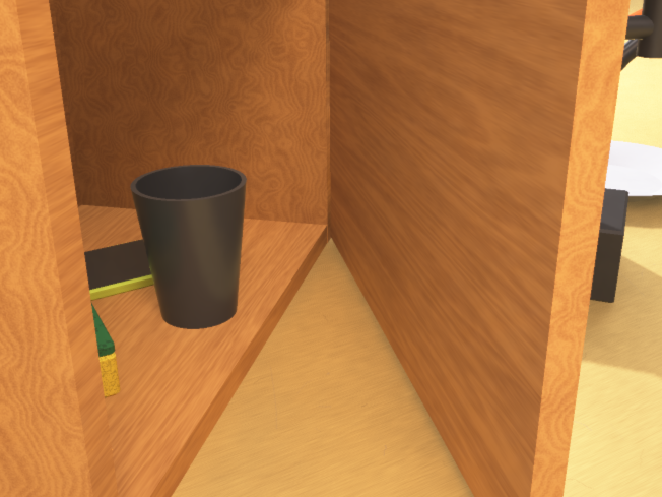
What's the depth to the cup at column 193, row 240?
A. 44.3 centimetres
B. 135.7 centimetres
C. 237.5 centimetres
D. 77.6 centimetres
-> A.
what depth is the point at column 41, row 329 at
A. 26.1 centimetres
B. 16.3 centimetres
-> A.
How far is the cup at column 193, row 240 located from the point at column 337, row 169?
A. 37.4 centimetres
B. 18.2 centimetres
C. 157.9 centimetres
D. 76.8 centimetres
-> B.
Which is further into the scene, the point at column 348, row 399 or the point at column 155, row 109?
A. the point at column 348, row 399
B. the point at column 155, row 109
-> B.
Quick one: the point at column 602, row 151 or the point at column 504, row 154, which is farther out from the camera?
A. the point at column 602, row 151
B. the point at column 504, row 154
-> B.
What distance separates the point at column 337, row 169 from the camera?
A. 16.8 centimetres
B. 59.3 centimetres
C. 31.5 centimetres
D. 8.9 centimetres
-> B.
At what distance from the camera does the point at column 523, row 230 appear?
A. 27.9 centimetres
B. 13.4 centimetres
-> A.
Can you estimate how far the point at column 523, row 230 is from the point at column 41, row 329?
A. 17.5 centimetres
B. 10.7 centimetres
-> A.
